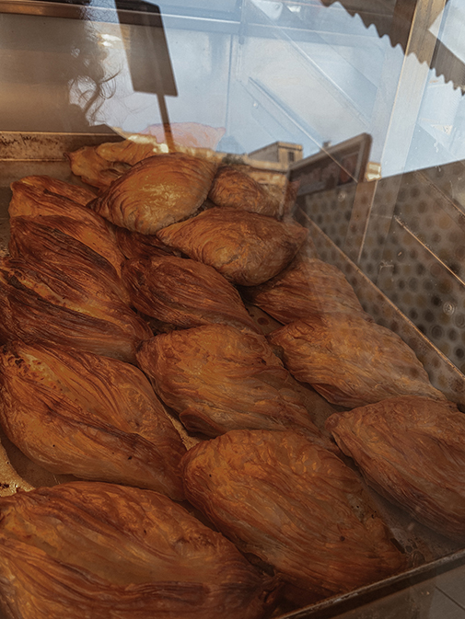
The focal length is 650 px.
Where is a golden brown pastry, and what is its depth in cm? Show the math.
Location: (291, 510)
Edge pixels: (193, 447), (394, 572)
Apparent span = sqrt((394 - 193)**2 + (572 - 447)**2) = 237 px
Actual span ~ 12.5 cm
Depth = focal length * actual span / apparent span = 650 * 12.5 / 237 = 34.3 cm
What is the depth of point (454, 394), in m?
0.391
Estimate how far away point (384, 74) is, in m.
0.367
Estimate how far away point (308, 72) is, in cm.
41.1
